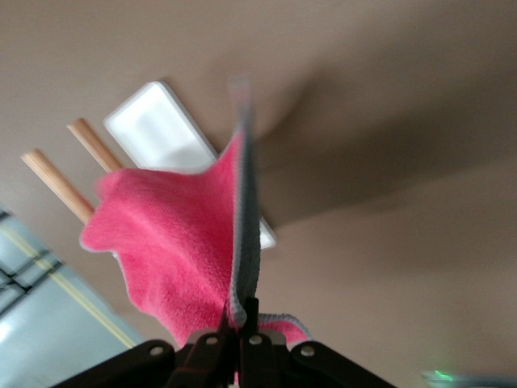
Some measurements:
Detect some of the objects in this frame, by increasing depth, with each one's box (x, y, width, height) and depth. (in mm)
wooden stick: [68, 118, 55, 54]; 264 mm
wooden stick: [21, 149, 73, 75]; 266 mm
white rectangular tray: [104, 82, 171, 167]; 356 mm

